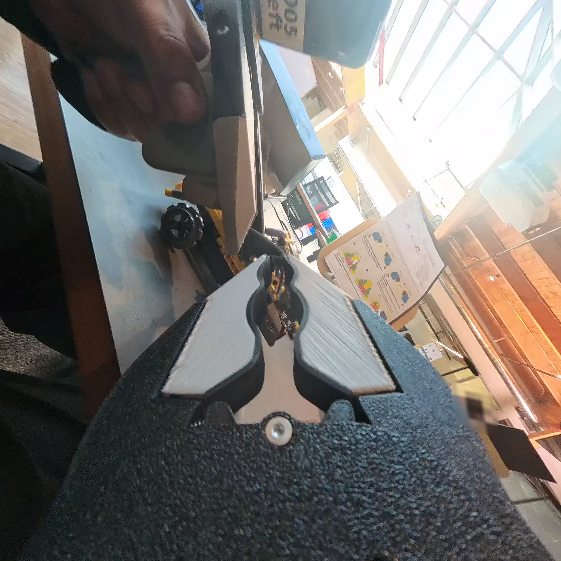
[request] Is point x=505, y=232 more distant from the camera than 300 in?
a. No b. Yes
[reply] a
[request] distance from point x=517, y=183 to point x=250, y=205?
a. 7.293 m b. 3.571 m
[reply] b
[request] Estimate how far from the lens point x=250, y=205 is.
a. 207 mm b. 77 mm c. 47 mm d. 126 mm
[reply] d
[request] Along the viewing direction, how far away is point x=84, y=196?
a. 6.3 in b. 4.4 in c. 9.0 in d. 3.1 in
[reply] a
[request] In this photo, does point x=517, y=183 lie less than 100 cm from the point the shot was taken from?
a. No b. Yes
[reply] a
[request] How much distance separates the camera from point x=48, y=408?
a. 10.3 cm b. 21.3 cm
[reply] b
